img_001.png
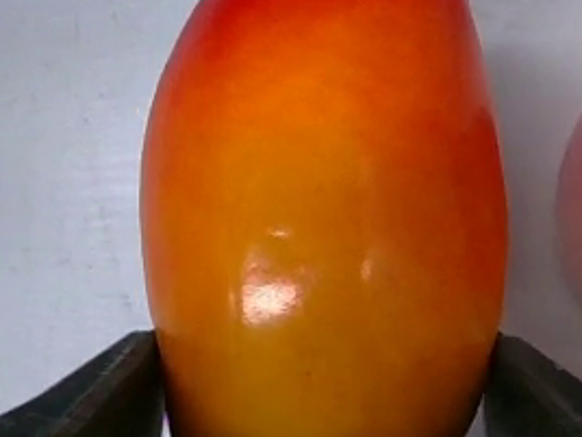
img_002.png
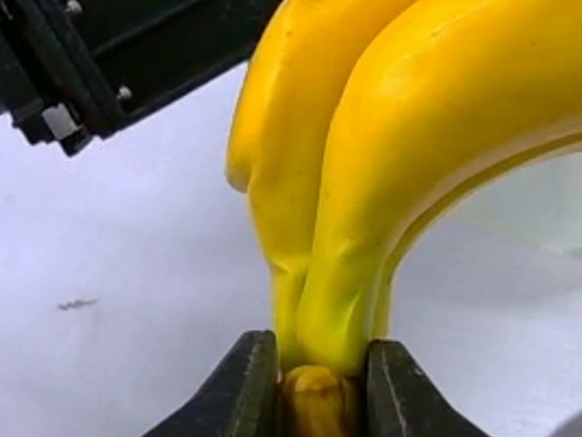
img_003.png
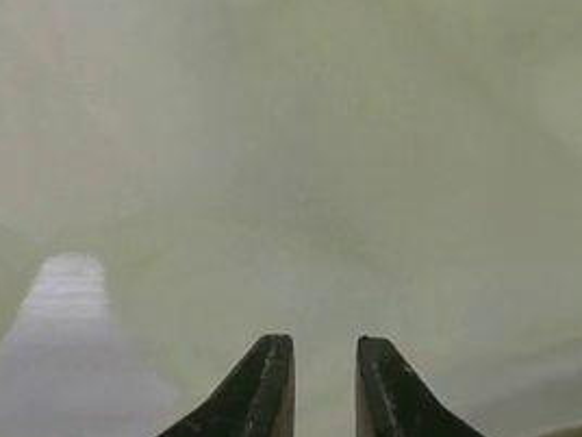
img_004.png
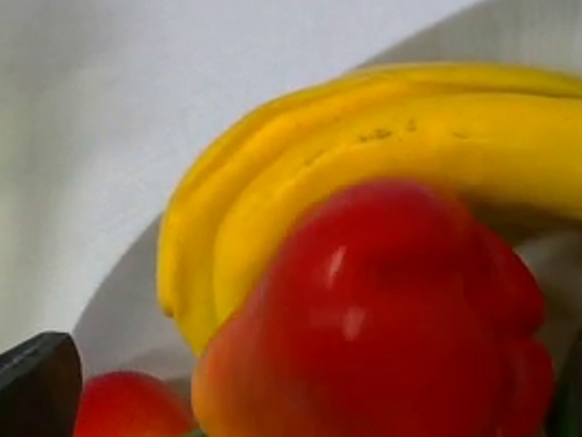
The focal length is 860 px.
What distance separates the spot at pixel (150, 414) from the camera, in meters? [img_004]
Approx. 0.228 meters

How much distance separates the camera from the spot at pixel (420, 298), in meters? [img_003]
Approx. 0.286 meters

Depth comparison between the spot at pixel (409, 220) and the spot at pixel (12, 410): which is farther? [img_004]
The spot at pixel (409, 220)

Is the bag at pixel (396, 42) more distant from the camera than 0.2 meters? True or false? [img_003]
True

